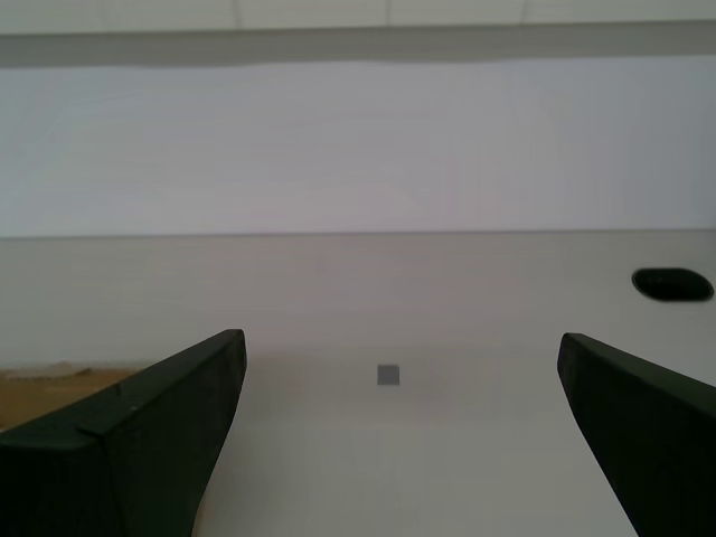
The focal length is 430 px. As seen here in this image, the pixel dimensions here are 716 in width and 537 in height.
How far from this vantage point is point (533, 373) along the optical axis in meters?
0.48

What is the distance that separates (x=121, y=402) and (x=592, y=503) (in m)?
0.45

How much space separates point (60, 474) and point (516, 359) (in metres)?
0.49

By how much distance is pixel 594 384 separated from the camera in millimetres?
91

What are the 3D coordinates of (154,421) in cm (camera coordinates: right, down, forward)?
(-3.4, 2.5, 6.8)

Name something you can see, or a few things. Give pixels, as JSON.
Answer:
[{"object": "cardboard box", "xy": [56, 386]}]

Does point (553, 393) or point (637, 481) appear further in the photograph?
point (553, 393)

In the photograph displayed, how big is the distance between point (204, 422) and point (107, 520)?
1.04 inches

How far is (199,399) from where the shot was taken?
8.3 centimetres

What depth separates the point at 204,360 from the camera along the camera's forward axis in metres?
0.09

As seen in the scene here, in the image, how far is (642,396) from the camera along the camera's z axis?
7.8cm

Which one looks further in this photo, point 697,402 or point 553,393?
point 553,393

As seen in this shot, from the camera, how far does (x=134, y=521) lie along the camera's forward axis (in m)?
0.06

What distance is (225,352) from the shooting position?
93 millimetres

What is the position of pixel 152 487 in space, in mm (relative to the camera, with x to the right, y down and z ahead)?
(-34, 35, 68)

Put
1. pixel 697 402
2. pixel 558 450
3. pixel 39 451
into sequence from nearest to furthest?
pixel 39 451
pixel 697 402
pixel 558 450

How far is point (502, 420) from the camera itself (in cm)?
44.7

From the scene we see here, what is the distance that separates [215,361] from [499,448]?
0.41m
